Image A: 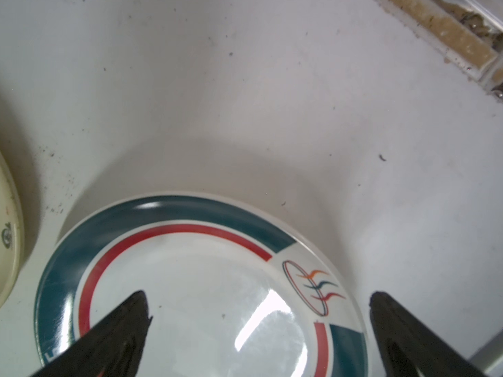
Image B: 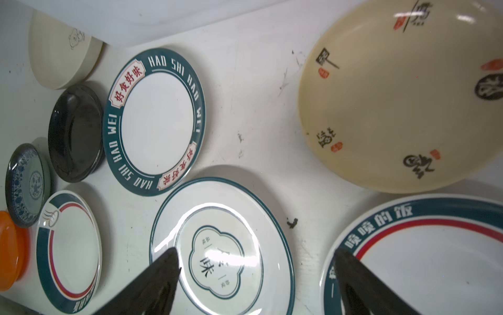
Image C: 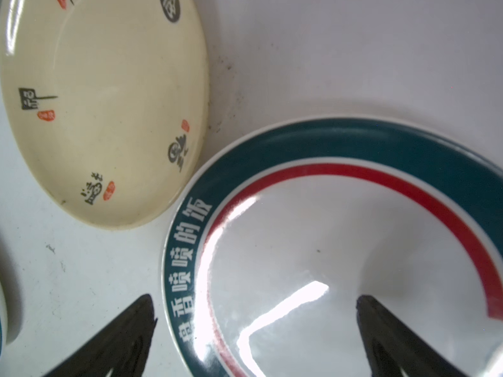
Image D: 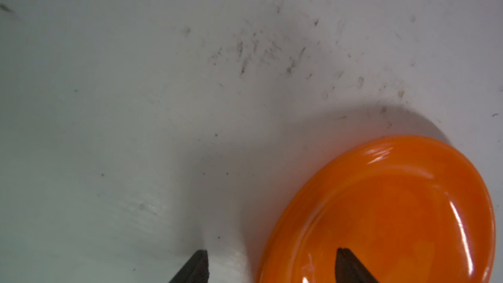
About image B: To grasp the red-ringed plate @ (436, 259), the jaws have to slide right.
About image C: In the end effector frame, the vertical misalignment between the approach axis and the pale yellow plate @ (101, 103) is 6.9 centimetres up.
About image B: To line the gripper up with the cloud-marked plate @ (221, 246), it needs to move 3.7 centimetres left.
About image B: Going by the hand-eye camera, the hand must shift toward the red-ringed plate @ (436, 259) down.
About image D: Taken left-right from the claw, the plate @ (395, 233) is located 7.3 centimetres right.
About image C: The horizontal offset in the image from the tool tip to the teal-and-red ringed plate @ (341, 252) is 4.6 centimetres right.
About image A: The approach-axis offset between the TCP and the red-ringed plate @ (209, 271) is 3.0 centimetres.
